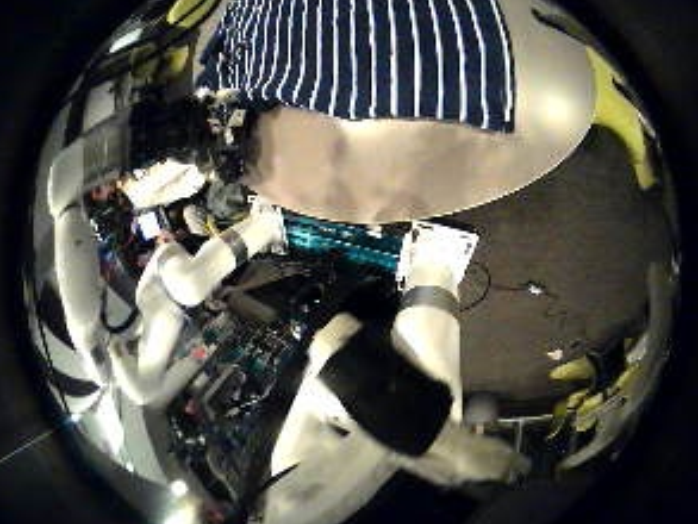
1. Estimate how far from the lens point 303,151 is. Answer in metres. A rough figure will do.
~0.28 m
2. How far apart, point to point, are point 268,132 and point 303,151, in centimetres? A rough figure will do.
~10 cm
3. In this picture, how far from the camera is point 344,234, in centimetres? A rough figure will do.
~42 cm
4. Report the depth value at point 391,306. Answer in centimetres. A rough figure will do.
~45 cm
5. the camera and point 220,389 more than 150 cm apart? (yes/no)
yes
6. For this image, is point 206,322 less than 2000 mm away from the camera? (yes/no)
no
